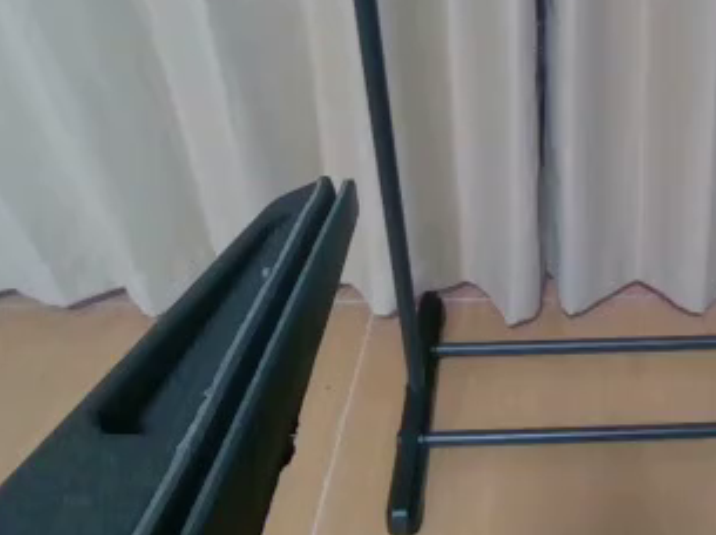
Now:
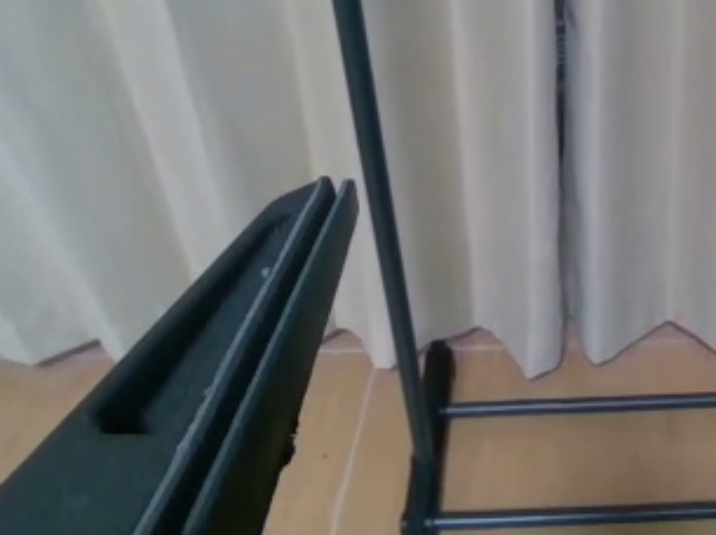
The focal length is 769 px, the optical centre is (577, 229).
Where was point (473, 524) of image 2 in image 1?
[460, 441]
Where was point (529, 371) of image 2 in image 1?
[510, 320]
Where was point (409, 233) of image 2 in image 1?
[407, 191]
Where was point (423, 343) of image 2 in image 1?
[419, 292]
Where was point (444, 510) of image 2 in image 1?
[435, 430]
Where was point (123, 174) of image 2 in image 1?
[156, 134]
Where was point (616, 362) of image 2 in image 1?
[588, 314]
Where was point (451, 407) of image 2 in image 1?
[442, 346]
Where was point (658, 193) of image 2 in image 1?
[627, 159]
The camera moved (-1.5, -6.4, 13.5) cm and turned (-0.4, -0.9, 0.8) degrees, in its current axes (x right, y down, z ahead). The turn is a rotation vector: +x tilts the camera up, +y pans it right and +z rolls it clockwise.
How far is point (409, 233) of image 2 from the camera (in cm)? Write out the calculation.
Same point in image 1: (407, 191)
Lens distortion: small
With the camera's turn undone = (407, 191) rotated by (0.4, 0.9, -0.8) degrees = (419, 188)
Disparity in y = 188 - 233 = -45 px
Pixels from centre = 188 - 229 = -41 px
Depth = (focal length * move down - pixels from centre * move ahead) / disparity = (769 * (-6.4) - (-41) * 13.5) / (-45) = (-4921.6 - (-553.5)) / (-45) = -4368.1 / (-45) = 97.1 cm
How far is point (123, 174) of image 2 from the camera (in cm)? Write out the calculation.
Same point in image 1: (156, 134)
Lens distortion: small
With the camera's turn undone = (156, 134) rotated by (0.4, 0.9, -0.8) degrees = (170, 135)
Disparity in x = 170 - 123 = 47 px
Pixels from centre = 170 - 577 = -407 px
Depth = (focal length * move right - pixels from centre * move ahead) / disparity = (769 * (-1.5) - (-407) * 13.5) / 47 = (-1153.5 - (-5494.5)) / 47 = 4341 / 47 = 92.4 cm
